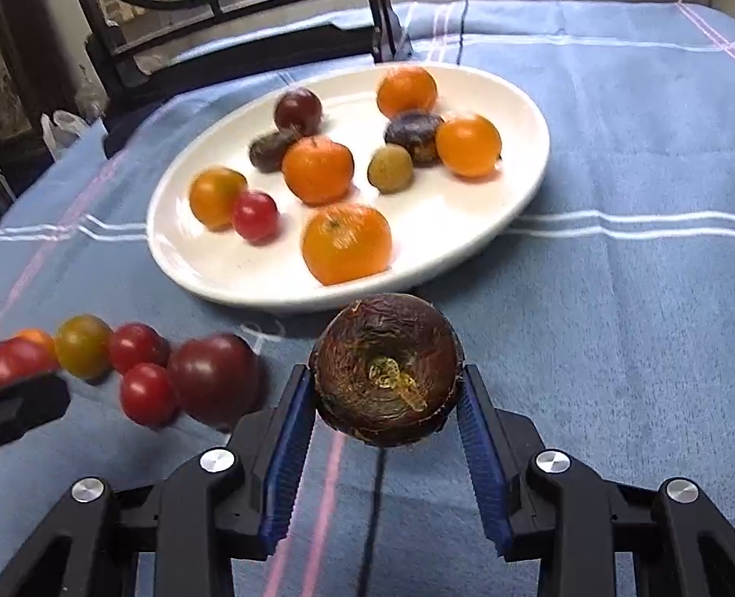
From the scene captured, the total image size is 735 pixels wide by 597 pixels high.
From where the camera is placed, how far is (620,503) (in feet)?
0.229

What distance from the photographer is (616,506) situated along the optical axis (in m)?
0.069

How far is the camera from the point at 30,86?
107.9 centimetres

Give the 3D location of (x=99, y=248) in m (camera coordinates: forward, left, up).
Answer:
(0.316, 0.219, 0.037)

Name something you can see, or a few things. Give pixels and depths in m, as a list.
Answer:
- dark wrinkled fruit (387, 379): 0.112 m

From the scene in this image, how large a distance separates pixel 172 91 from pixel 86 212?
0.194m

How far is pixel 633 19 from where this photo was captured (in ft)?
1.313

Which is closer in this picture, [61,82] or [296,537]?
[296,537]

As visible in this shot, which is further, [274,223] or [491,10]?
[491,10]

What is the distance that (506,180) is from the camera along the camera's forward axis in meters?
0.239

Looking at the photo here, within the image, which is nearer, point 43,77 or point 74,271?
point 74,271

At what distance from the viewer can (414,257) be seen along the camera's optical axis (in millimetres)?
224

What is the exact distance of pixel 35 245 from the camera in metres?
0.353

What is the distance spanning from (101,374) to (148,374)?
60mm

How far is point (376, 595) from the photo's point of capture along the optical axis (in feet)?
0.434

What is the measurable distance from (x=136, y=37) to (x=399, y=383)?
5.019 ft

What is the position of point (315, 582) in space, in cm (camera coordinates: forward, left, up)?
(14.0, 2.0, -10.5)

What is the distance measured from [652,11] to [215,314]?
62.5 cm
